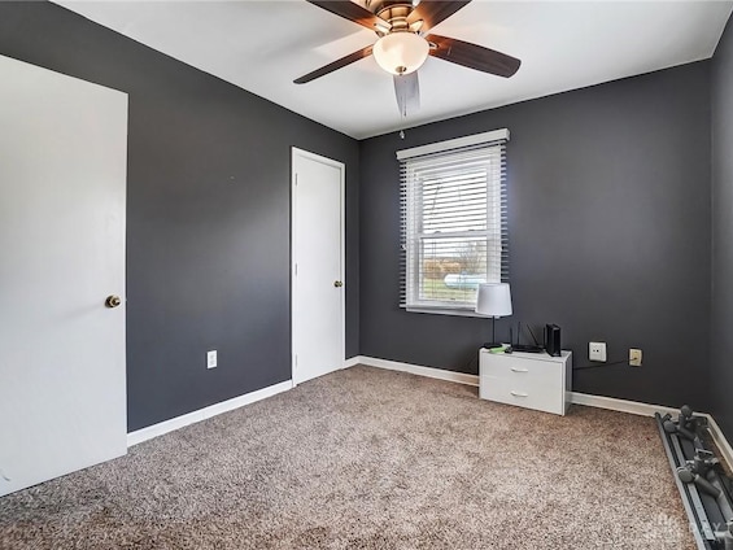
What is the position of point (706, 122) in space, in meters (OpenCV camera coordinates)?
(2.21, -0.99, 2.47)

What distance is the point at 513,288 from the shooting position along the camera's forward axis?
3.21 m

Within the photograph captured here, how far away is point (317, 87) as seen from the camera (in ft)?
9.59

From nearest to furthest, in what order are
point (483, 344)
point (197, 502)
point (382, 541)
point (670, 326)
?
1. point (382, 541)
2. point (197, 502)
3. point (670, 326)
4. point (483, 344)

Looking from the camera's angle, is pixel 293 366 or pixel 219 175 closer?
pixel 219 175

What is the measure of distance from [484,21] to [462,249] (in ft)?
5.97

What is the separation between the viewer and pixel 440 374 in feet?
11.9

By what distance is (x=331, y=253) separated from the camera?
3.84 meters

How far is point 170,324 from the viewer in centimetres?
251

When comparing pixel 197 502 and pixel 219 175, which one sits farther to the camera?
pixel 219 175

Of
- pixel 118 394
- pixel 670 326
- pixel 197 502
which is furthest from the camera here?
pixel 670 326

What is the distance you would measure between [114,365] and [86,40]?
70.3 inches

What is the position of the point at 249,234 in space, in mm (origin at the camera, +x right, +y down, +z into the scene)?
(-917, -321, 3038)

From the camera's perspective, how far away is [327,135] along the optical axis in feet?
12.4

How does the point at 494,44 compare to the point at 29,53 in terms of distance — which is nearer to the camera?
the point at 29,53

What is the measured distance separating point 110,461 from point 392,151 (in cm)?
334

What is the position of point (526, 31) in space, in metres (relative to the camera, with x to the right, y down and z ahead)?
(0.91, -1.39, 2.18)

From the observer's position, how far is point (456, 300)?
11.6 feet

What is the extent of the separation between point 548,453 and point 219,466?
1.78 m

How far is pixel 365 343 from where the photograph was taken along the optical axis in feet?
13.6

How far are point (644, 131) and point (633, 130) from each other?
0.06m

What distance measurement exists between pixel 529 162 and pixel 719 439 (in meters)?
2.20

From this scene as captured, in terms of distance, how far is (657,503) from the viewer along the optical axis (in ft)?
5.42
